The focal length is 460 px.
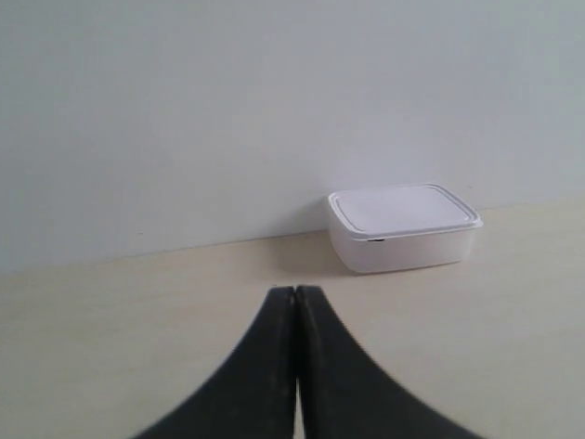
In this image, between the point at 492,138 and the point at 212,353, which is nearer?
the point at 212,353

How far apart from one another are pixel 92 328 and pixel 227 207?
22.6 centimetres

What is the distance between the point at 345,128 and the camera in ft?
2.035

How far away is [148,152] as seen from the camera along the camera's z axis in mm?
571

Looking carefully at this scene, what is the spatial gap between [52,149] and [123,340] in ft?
0.784

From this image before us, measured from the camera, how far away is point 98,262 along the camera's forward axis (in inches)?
25.07

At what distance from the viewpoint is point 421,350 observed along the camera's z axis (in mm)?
480

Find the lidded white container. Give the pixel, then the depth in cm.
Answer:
(403, 239), 57.0 cm

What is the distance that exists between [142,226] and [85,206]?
0.075 metres

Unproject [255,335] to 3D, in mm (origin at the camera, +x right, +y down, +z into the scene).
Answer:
(-7, 23, 91)

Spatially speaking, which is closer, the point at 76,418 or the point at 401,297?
the point at 76,418

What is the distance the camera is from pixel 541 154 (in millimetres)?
726

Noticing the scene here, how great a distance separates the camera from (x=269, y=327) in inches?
3.70

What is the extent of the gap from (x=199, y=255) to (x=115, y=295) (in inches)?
4.84

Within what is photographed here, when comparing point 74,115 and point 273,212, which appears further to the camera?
point 273,212

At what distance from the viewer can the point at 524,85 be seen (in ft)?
2.140

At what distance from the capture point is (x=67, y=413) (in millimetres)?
422

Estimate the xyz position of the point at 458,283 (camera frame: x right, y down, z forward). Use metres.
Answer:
(0.207, 0.080, 0.580)
